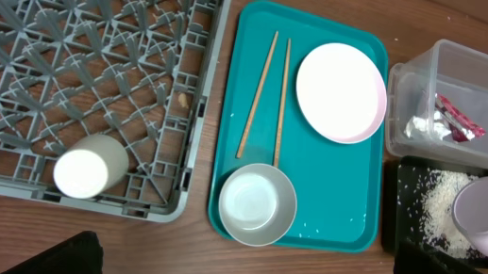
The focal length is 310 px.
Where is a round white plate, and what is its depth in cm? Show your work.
Position in the image: (341, 92)
Edge pixels: (341, 43), (341, 142)
Size in pixels = 142 - 43 = 99 px
Real size ≈ 18.4 cm
Depth = focal length · real size / size in pixels = 310 · 18.4 / 99 = 57.6 cm
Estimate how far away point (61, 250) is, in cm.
7.7
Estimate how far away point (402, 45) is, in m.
0.636
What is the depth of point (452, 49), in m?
0.539
